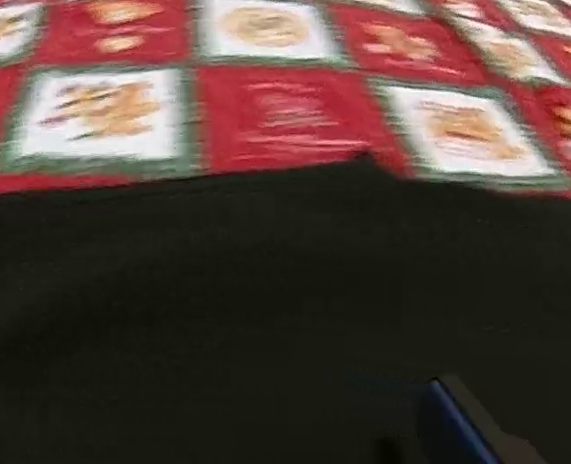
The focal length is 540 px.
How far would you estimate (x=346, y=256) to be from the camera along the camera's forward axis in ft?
0.561

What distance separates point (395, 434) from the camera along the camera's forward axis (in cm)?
13.5

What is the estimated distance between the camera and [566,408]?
145 millimetres

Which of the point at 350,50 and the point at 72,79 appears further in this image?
the point at 350,50

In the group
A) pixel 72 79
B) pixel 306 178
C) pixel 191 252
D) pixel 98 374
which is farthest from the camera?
pixel 72 79

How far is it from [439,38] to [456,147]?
13.7cm

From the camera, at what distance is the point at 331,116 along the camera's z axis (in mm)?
263

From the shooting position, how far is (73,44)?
0.947ft

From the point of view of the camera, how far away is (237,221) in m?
0.171

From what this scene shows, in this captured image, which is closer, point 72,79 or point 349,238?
point 349,238

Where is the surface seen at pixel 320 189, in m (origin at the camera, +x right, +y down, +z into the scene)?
(0.012, -0.015, 0.186)

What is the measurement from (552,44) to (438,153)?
0.757 feet

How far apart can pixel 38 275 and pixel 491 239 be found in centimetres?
15.2

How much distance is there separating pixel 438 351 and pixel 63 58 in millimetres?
247

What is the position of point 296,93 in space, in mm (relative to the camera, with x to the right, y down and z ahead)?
(7, -71, 273)

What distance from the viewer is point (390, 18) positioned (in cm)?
36.5

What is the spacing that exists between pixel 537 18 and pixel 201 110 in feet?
1.160

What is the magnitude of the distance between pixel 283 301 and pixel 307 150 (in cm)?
10.0

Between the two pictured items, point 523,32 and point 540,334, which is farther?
point 523,32

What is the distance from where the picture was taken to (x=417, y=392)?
14.4 centimetres

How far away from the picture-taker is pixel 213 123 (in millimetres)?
245

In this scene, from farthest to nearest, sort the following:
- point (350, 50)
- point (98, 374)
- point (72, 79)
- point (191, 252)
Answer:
1. point (350, 50)
2. point (72, 79)
3. point (191, 252)
4. point (98, 374)

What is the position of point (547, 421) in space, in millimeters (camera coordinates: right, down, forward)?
(80, 55, 142)
